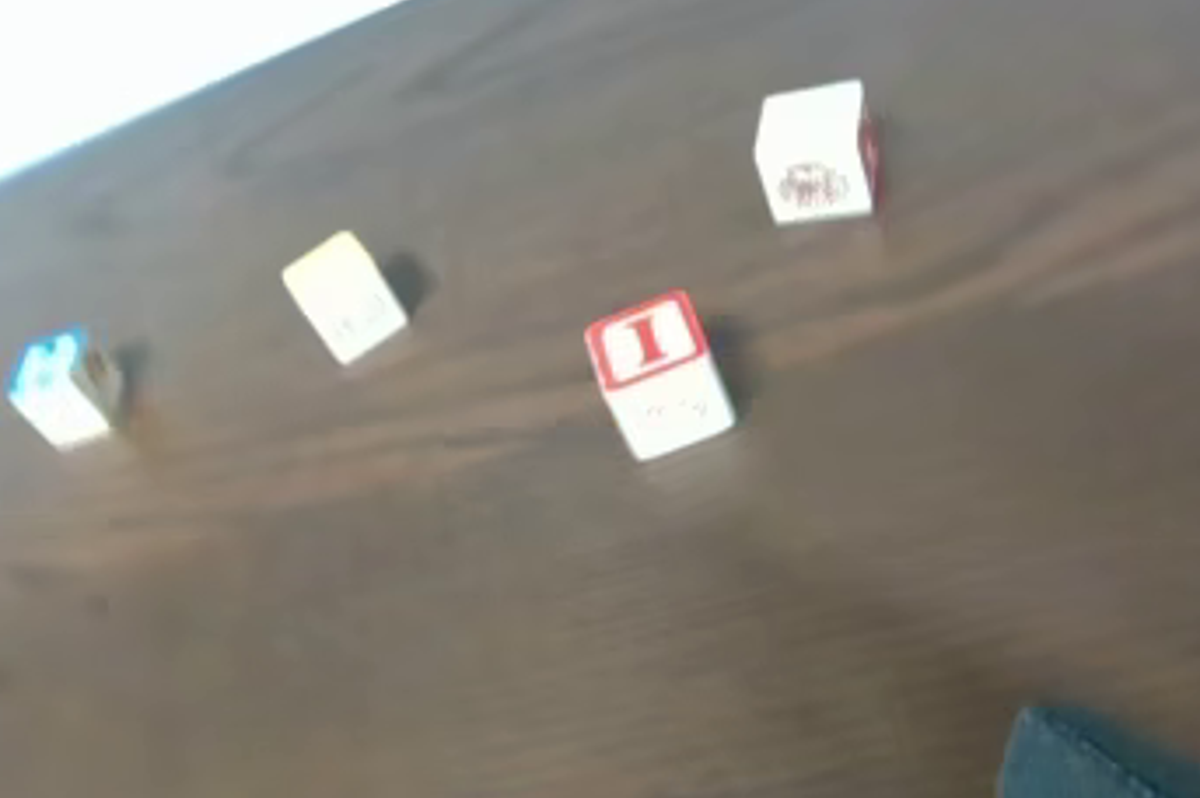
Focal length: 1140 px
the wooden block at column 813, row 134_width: 35 millimetres
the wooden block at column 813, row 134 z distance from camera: 342 millimetres
